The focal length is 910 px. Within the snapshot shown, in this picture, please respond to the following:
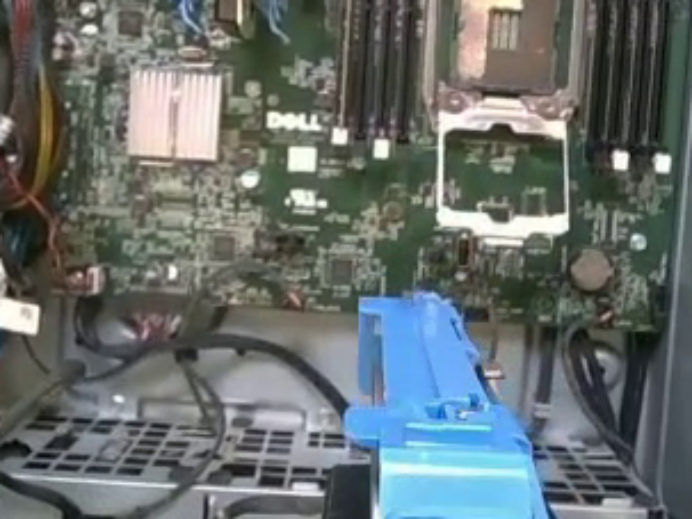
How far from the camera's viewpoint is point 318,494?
375 millimetres

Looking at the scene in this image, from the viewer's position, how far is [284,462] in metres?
0.413

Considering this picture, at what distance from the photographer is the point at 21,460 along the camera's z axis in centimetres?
40.1

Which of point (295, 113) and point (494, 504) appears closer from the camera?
point (494, 504)

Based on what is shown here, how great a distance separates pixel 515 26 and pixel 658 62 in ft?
0.240

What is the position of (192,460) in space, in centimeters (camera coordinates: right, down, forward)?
(-6.9, 9.0, 41.2)

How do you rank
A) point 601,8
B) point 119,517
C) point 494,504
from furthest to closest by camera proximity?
point 601,8
point 119,517
point 494,504

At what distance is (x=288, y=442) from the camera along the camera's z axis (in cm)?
44.3

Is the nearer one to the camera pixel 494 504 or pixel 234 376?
pixel 494 504

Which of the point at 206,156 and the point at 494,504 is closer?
the point at 494,504

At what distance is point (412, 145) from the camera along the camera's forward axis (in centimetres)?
44.5

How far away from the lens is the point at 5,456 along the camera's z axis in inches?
15.75

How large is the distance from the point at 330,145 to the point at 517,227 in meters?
0.100

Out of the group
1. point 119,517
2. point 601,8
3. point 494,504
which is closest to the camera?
point 494,504

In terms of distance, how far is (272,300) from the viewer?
1.492 ft

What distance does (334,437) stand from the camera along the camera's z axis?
0.450 m

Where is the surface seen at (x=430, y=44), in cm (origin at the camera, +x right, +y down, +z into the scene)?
(4.1, -10.5, 43.9)

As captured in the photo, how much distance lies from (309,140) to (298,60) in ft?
0.129

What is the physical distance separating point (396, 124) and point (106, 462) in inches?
8.13

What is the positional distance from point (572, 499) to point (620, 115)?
0.184 m

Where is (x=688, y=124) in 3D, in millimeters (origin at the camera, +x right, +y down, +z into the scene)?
(169, -67, 441)

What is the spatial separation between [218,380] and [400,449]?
1.179 ft

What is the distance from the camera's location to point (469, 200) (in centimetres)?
44.9
